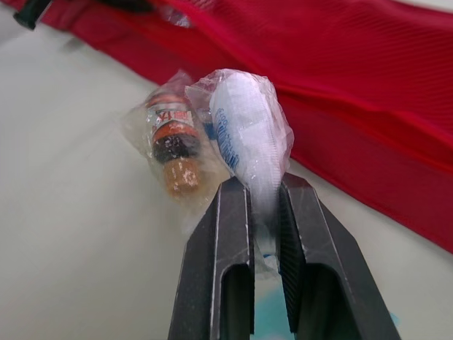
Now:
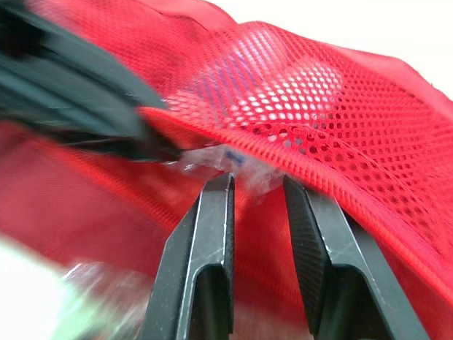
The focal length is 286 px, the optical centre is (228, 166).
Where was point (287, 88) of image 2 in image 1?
out of view
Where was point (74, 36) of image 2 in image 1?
out of view
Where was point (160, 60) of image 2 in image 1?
out of view
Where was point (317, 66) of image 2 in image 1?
out of view
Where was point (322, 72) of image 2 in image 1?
out of view
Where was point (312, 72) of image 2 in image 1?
out of view
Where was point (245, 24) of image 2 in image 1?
out of view
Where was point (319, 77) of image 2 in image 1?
out of view
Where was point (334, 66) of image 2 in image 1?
out of view
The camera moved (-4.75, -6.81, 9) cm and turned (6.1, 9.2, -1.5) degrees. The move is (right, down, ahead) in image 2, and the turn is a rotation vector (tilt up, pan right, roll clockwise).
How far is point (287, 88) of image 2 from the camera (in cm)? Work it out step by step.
Match in image 1: out of view, so can't triangulate
Depth ~ 10.7 cm
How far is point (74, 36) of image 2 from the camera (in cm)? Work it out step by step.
Match in image 1: out of view, so can't triangulate
Depth ~ 9.4 cm
